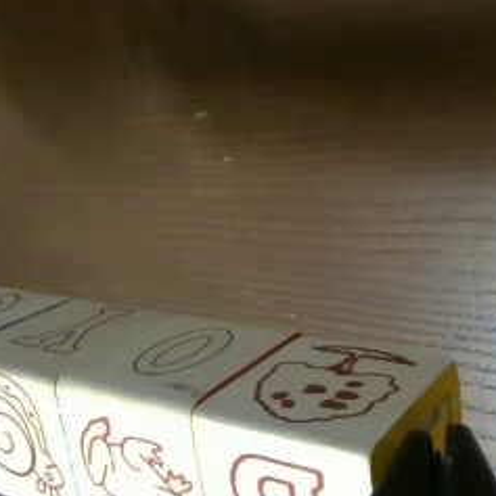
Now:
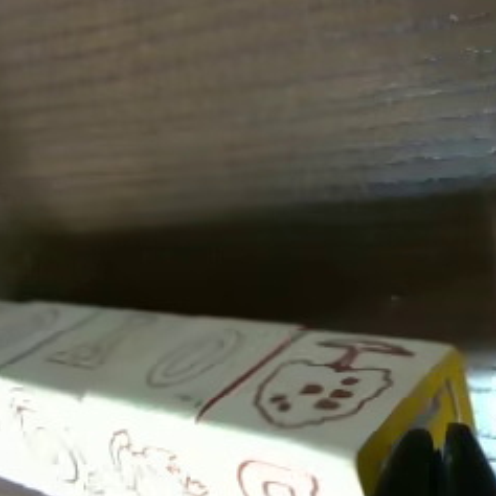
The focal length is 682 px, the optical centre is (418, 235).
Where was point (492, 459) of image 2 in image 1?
out of view
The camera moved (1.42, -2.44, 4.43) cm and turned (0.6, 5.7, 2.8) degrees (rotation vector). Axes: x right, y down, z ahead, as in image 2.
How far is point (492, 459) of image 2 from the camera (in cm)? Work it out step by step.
Match in image 1: out of view, so can't triangulate
Estimated depth ~ 14.0 cm
